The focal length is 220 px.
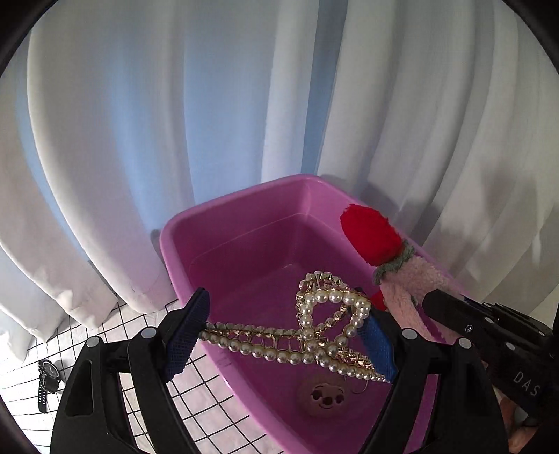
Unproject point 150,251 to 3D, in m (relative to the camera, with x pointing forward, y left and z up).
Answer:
(0.275, 0.187, -0.026)

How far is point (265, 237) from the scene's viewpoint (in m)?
0.337

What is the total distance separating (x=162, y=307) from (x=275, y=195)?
10.71 inches

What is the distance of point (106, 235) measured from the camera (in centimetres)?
18.9

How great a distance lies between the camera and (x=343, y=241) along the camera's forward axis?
0.325 metres

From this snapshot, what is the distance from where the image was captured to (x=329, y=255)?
0.357m

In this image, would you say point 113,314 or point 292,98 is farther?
point 113,314

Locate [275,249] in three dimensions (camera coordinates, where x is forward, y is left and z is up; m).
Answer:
(0.370, 0.006, -0.027)

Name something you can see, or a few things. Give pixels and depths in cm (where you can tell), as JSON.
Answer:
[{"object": "small round pink charm", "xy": [323, 393], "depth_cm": 22.3}, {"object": "pearl hair clip", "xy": [314, 328]}, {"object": "white table", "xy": [115, 335], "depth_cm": 26.6}, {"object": "black wristwatch", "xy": [49, 377]}, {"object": "open pink bin", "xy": [245, 224], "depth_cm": 29.6}]

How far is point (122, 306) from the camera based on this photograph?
0.310 metres

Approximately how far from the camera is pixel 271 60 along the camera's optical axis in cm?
21.2

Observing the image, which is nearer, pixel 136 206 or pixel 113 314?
pixel 136 206

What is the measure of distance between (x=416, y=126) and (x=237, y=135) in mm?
300

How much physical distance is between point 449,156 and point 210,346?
389 mm

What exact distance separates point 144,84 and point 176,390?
0.394m

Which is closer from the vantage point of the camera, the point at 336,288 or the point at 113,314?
the point at 336,288

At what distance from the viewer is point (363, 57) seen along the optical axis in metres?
0.223

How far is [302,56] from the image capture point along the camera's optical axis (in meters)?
0.207
